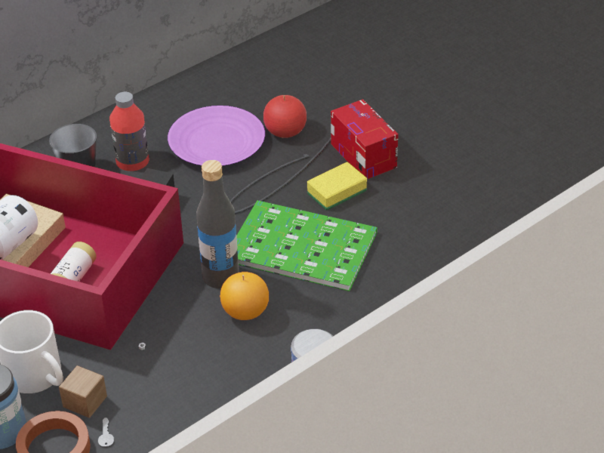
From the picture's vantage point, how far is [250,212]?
7.507ft

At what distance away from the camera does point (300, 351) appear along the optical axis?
190.1 centimetres

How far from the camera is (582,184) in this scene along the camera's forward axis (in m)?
1.917

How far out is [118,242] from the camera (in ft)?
7.392

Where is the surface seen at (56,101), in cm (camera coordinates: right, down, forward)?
(-47.4, -24.1, 259.7)

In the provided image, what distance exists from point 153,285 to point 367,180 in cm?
44.0

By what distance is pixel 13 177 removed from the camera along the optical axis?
2293 mm

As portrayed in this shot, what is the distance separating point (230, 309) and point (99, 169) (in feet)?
1.117

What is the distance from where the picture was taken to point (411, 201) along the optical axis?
232.1 cm

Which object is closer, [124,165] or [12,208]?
[12,208]

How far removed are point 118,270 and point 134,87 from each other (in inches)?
30.08

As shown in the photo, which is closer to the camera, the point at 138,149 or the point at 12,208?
the point at 12,208

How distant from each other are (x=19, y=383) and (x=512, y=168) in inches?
37.01

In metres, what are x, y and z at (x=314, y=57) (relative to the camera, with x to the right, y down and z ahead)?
(0.024, -0.333, 2.646)

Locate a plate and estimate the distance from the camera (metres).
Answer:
(216, 135), 2.461 metres

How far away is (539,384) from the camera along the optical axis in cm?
214.3

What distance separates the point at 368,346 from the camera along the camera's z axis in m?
1.737

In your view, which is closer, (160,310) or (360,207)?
(160,310)
